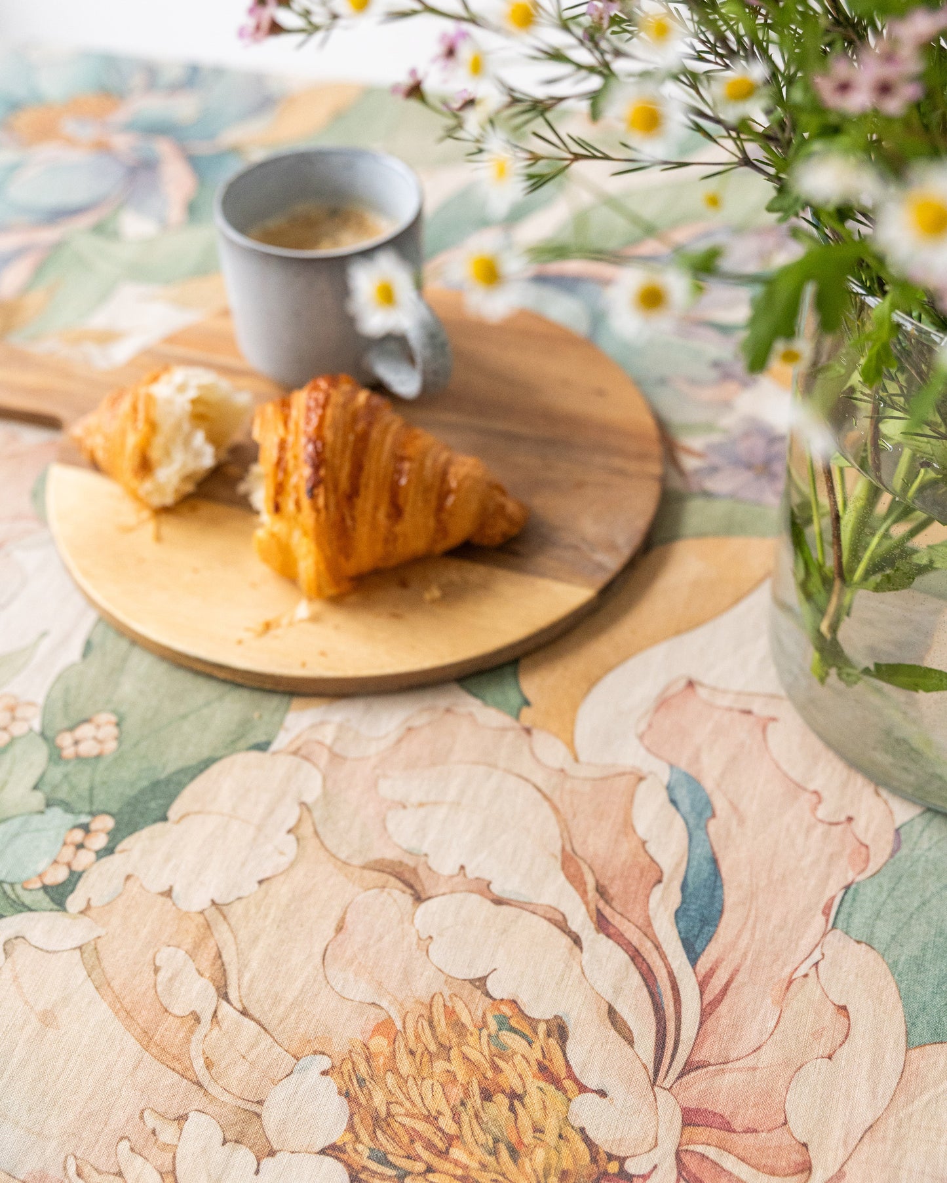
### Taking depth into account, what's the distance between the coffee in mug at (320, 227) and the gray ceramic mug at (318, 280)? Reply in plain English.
Measured point to point, the coffee in mug at (320, 227) and the gray ceramic mug at (318, 280) are 6.2 cm apart.

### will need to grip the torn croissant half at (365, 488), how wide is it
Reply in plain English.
The span of the torn croissant half at (365, 488) from edge to edge is 7.1 cm.

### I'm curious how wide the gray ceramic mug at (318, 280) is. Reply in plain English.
The width across the gray ceramic mug at (318, 280) works out to 8.2 cm.

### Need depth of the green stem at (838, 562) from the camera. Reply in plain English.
Looking through the camera, the green stem at (838, 562) is about 54.0 cm away.

